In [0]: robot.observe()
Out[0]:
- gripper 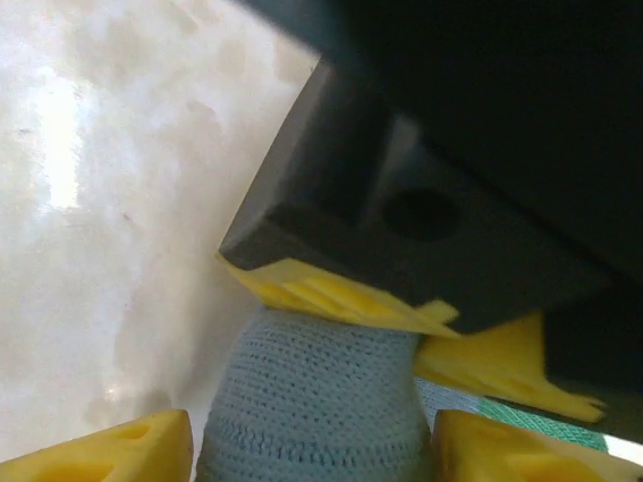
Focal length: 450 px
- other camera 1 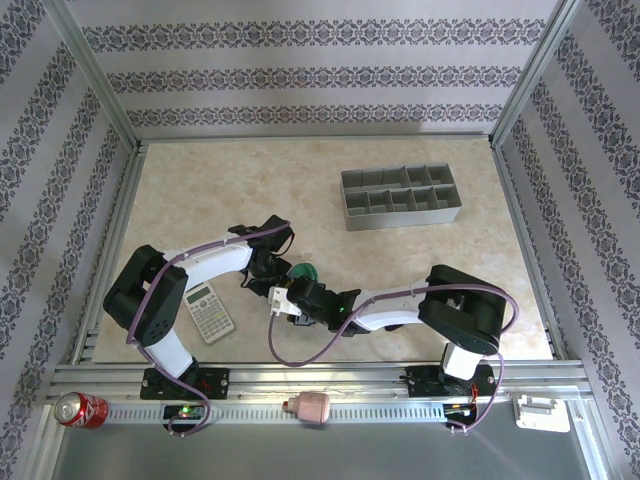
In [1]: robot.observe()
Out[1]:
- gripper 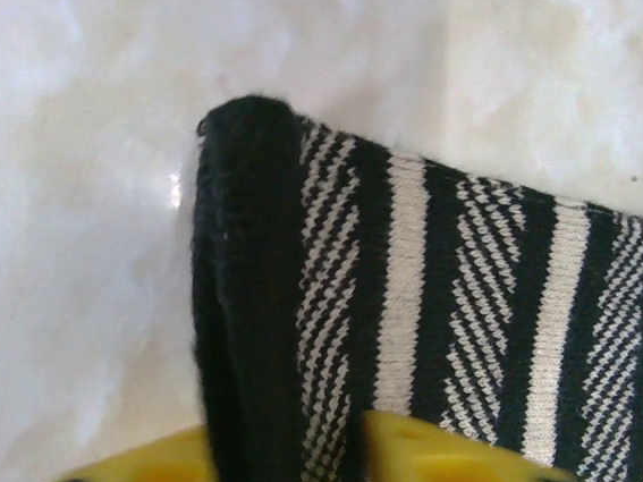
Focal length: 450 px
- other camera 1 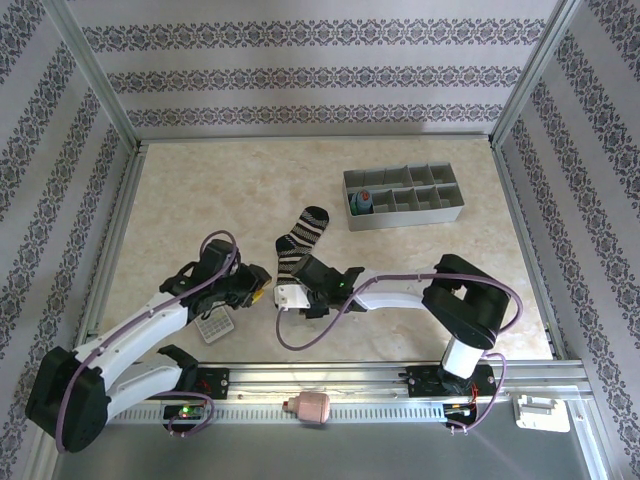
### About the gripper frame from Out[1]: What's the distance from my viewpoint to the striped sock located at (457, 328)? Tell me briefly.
The camera is 0.107m from the striped sock located at (457, 328).

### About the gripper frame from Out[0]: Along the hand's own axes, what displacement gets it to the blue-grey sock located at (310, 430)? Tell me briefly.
The fingertips need to go 0.001m left, 0.018m up and 0.017m back.

